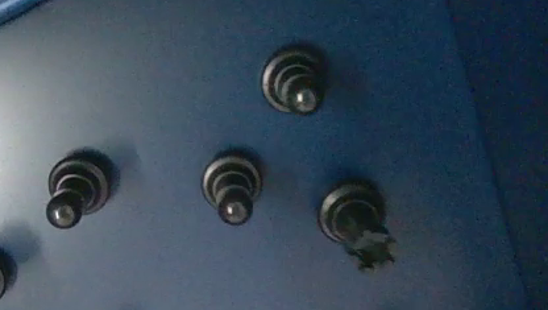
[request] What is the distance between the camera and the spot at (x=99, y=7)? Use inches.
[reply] 5.2 inches from the camera.
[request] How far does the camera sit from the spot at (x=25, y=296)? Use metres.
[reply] Around 0.151 metres.
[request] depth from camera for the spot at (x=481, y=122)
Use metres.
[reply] The spot at (x=481, y=122) sits about 0.149 metres away.
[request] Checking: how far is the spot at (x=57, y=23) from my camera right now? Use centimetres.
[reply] Its depth is about 13.1 centimetres.
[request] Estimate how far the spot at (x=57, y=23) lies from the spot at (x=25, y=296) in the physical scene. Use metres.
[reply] Somewhere around 0.076 metres.
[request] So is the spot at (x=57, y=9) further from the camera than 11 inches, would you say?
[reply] no
